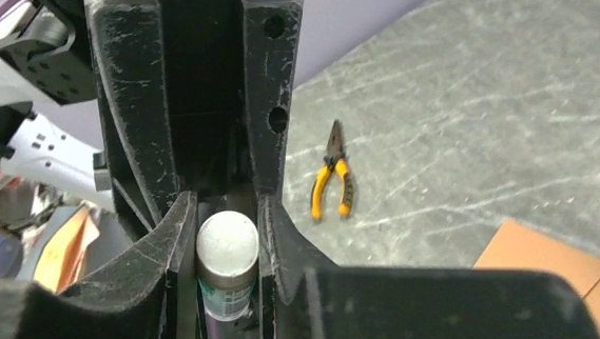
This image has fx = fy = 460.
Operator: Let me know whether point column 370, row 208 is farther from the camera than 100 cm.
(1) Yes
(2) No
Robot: 2
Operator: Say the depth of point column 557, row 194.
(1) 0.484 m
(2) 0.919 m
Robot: 1
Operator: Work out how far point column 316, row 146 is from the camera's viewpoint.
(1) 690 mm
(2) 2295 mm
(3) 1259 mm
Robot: 1
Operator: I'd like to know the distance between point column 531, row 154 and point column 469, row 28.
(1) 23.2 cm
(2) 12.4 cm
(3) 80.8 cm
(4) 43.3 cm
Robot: 1
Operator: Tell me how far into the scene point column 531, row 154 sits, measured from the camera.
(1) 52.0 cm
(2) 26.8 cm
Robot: 1
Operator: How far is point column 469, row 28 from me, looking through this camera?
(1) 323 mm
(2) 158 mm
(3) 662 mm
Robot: 3
